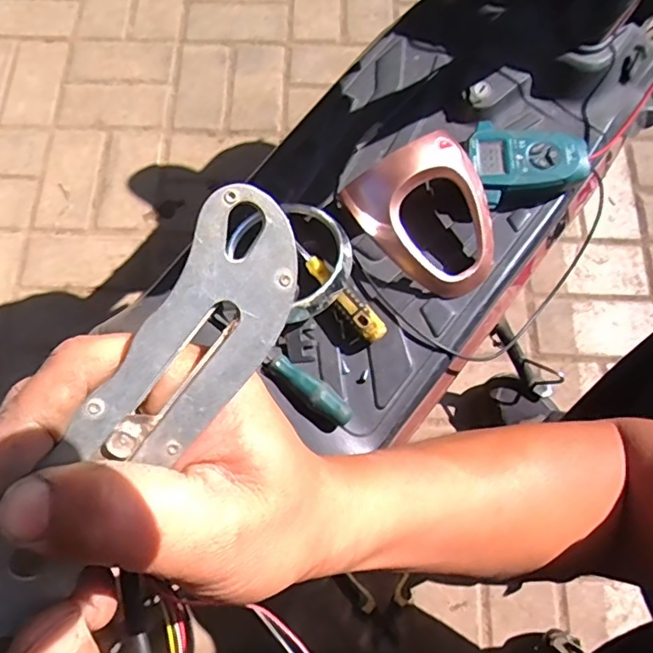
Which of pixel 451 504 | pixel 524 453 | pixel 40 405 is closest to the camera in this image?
pixel 40 405

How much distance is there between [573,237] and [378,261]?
20.16 inches

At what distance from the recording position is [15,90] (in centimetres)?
95.6

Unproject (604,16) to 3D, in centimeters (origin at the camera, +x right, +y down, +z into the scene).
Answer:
(24.7, -27.5, 48.3)

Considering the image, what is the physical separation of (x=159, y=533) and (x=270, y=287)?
0.223 ft

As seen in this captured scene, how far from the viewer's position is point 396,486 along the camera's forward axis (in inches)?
8.63

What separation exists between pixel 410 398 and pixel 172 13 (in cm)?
90.9

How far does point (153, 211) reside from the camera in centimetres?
88.6

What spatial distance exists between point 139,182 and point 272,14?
1.351 feet

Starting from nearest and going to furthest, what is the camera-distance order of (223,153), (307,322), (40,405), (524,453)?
(40,405)
(524,453)
(307,322)
(223,153)

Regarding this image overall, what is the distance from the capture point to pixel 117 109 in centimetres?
94.4

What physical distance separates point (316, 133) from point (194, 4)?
2.226 feet

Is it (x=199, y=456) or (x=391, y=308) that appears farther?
(x=391, y=308)

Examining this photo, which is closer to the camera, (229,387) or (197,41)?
(229,387)

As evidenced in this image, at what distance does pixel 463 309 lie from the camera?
0.49 metres

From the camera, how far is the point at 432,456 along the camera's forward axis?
0.811ft

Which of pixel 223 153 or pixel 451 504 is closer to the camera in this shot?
pixel 451 504

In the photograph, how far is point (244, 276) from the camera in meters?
0.15

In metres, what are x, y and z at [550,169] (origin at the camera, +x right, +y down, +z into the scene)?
(0.201, -0.141, 0.486)

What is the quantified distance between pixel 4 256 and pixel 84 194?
15.8 centimetres

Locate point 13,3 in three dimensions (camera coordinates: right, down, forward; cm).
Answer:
(-58.1, -60.0, 101.2)

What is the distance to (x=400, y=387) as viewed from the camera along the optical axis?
46.5cm

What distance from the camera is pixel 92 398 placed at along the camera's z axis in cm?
14.2
